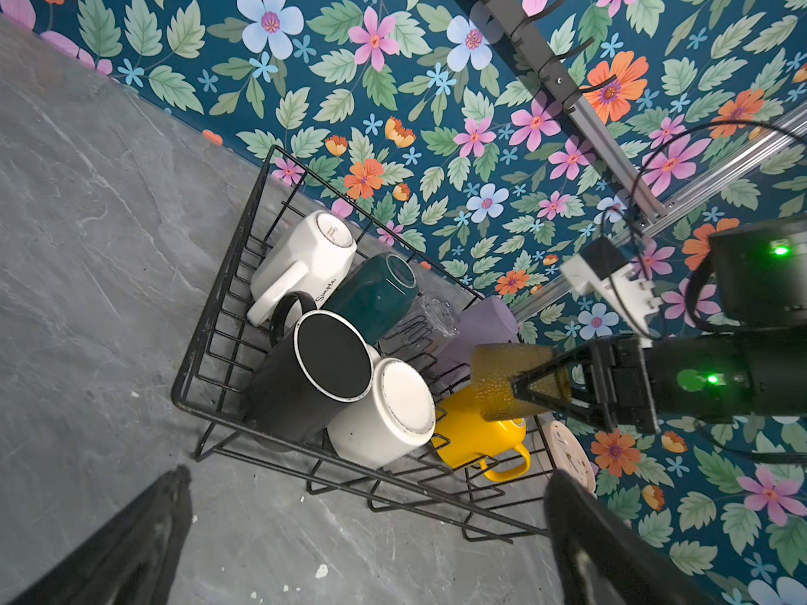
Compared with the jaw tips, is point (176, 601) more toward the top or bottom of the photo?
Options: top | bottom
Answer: bottom
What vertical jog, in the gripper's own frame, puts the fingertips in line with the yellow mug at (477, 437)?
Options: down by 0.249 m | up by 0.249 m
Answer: down by 0.249 m
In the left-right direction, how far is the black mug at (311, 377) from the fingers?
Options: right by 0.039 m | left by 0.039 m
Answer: left by 0.039 m
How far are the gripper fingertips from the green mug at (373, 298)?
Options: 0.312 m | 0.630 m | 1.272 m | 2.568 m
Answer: 0.312 m
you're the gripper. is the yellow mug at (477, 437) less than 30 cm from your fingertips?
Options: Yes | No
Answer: No
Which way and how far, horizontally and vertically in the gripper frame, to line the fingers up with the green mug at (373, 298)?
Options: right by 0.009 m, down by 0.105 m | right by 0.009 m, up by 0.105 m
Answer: right by 0.009 m, down by 0.105 m
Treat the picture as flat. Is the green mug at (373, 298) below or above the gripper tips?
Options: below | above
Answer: above
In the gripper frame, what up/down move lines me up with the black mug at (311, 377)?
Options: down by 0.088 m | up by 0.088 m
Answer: down by 0.088 m
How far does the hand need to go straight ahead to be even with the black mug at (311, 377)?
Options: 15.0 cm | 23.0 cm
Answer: 15.0 cm
